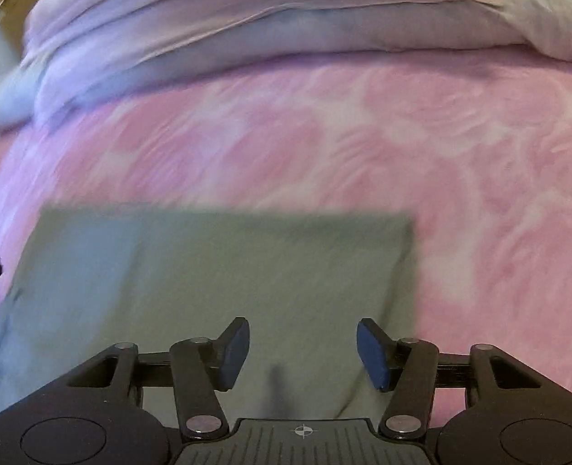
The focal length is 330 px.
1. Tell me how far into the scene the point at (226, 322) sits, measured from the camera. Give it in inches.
7.8
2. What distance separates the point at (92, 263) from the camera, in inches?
10.3
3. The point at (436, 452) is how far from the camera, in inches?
1.8
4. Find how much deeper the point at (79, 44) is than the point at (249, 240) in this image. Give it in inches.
8.7
